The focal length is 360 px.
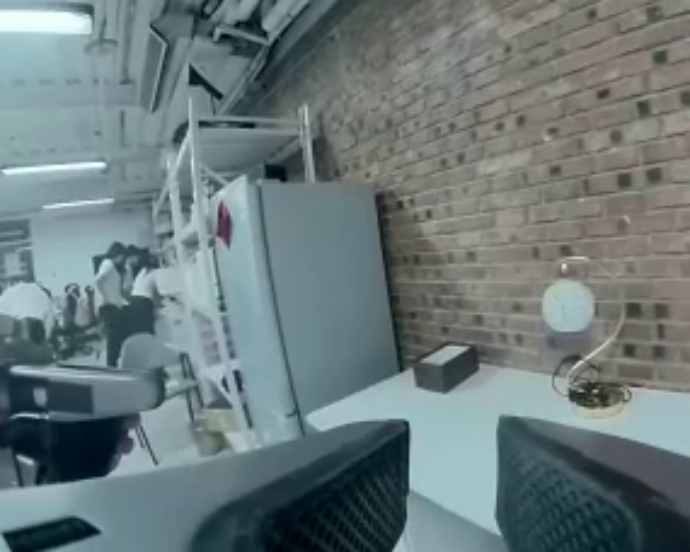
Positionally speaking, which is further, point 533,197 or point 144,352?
point 144,352

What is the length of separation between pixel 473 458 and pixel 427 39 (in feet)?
4.519

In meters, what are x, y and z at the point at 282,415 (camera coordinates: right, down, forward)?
(-0.236, 0.491, 1.330)

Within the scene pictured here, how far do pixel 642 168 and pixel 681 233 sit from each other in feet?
0.631

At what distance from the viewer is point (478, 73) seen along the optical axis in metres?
1.038

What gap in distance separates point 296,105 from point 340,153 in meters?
0.600

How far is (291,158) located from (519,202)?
5.300 ft

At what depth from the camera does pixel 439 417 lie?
3.147 ft

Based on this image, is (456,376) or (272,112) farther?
(272,112)

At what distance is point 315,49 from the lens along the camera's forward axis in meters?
1.884

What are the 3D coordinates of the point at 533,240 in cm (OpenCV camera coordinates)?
(55.3, -10.1, 98.5)

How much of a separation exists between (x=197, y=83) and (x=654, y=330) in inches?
101.53

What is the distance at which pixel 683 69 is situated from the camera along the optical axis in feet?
1.715

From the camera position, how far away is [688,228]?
0.601m

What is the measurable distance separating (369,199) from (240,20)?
1.321 meters

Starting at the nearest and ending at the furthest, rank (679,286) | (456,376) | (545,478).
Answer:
(545,478) → (679,286) → (456,376)

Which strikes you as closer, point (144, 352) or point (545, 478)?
point (545, 478)

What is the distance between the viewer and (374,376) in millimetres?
1474

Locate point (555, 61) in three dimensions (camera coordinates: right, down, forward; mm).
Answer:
(555, -607, 803)

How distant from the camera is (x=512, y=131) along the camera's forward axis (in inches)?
38.48

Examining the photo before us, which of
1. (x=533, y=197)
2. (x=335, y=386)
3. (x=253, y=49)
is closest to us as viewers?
(x=533, y=197)

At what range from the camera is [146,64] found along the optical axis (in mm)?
2315

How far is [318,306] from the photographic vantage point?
1364 mm
